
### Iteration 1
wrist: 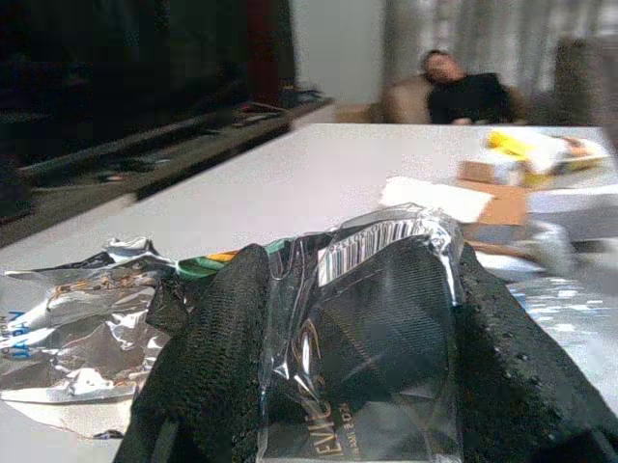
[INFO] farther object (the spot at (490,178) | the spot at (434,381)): The spot at (490,178)
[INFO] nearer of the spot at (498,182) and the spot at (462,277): The spot at (462,277)
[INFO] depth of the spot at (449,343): 7.4 cm
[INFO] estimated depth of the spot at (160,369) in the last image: 6.2 cm
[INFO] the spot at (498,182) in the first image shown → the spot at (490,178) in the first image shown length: 1.7 cm

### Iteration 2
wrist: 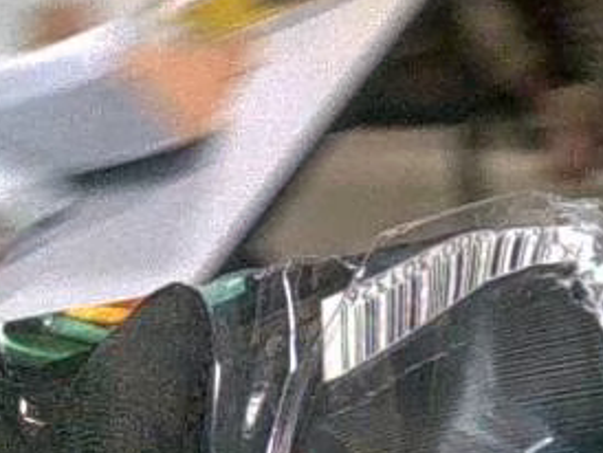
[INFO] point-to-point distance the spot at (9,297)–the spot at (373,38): 29.5 cm

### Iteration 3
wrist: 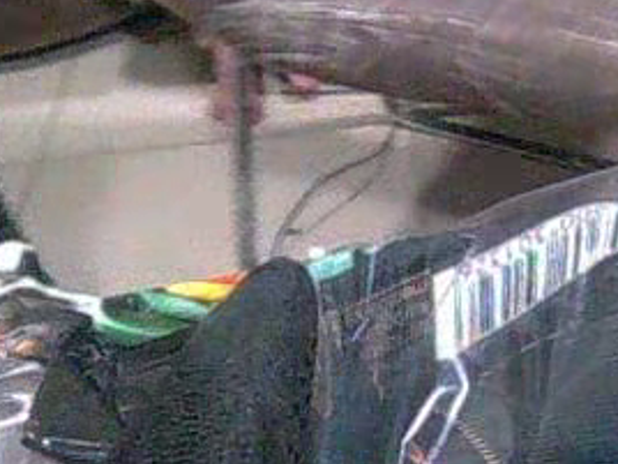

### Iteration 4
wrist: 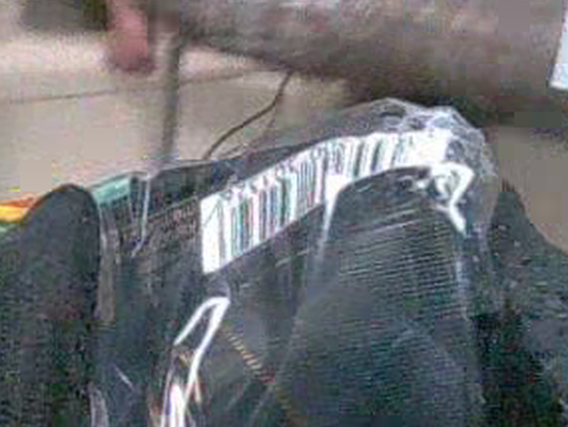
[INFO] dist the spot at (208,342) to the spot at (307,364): 1.0 cm
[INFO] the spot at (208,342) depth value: 8.2 cm
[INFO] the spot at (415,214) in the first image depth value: 8.5 cm
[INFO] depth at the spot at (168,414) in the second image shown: 7.4 cm
